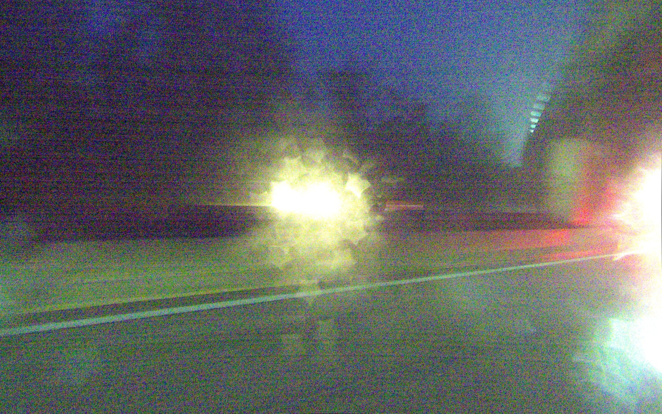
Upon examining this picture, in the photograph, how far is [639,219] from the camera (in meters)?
19.0

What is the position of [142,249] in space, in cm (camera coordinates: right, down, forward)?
(-311, 63, 554)

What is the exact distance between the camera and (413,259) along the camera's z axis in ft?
28.1

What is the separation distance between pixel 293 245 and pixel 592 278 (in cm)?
625

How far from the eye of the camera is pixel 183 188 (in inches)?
1260

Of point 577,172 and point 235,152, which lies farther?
point 235,152

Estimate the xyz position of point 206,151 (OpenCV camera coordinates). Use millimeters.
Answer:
(-15373, -6698, 40954)

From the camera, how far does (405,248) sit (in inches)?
337

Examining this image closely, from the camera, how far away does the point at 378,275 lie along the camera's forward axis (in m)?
7.69

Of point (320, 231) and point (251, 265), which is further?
point (320, 231)

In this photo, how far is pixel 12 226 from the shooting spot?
5.59m

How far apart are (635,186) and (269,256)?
21445 millimetres

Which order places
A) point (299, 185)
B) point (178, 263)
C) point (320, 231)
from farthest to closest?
point (299, 185) → point (320, 231) → point (178, 263)

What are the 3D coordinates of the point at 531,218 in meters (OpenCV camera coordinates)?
(7.89, 0.34, 13.50)

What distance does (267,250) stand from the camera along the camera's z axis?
6628mm

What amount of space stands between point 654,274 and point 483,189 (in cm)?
4538

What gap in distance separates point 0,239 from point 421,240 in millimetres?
8108

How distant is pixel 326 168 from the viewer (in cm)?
4974

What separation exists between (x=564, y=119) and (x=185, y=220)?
1608 cm

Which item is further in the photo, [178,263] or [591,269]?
[591,269]

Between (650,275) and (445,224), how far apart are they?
4727mm

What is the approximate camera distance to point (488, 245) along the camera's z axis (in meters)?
10.3

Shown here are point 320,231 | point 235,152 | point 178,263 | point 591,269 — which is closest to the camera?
point 178,263
